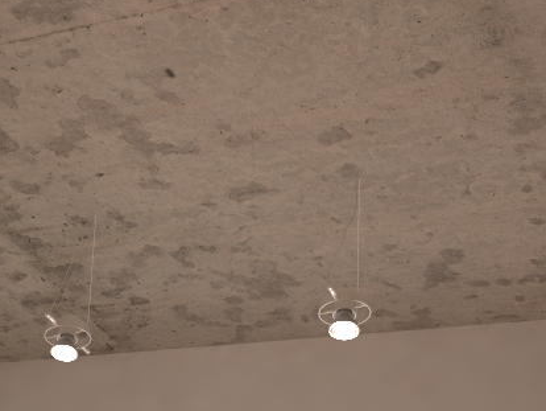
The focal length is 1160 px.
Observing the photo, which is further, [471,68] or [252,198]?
[252,198]

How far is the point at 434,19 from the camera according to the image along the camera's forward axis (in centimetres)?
264

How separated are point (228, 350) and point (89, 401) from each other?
0.56 metres

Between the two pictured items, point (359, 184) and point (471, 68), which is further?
point (359, 184)

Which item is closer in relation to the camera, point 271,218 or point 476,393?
point 271,218

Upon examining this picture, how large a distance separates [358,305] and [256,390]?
1108mm

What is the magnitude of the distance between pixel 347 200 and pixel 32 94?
2.93 ft

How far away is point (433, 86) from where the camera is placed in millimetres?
2819

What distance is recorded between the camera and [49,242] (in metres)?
3.63

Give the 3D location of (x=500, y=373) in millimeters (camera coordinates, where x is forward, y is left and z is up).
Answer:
(3618, -707, -521)

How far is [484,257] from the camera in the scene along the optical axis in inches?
134

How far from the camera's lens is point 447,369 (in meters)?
3.69

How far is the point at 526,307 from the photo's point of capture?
11.9ft

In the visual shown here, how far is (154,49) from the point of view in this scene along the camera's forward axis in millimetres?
2822

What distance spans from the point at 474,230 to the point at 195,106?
88 centimetres

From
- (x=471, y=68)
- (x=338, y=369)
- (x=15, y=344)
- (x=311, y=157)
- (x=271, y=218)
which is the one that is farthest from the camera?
(x=15, y=344)

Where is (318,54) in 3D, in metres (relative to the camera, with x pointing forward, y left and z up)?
(2.77, -0.10, 0.34)

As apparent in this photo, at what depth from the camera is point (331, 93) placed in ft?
9.45

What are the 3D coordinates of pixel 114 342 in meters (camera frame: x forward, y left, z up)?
(4.17, 0.58, -0.49)

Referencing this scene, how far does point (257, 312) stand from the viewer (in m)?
3.85

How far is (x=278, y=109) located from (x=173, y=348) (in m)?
1.46

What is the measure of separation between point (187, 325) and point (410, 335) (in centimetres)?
76

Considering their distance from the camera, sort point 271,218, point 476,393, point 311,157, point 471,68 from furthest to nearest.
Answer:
point 476,393 > point 271,218 > point 311,157 > point 471,68
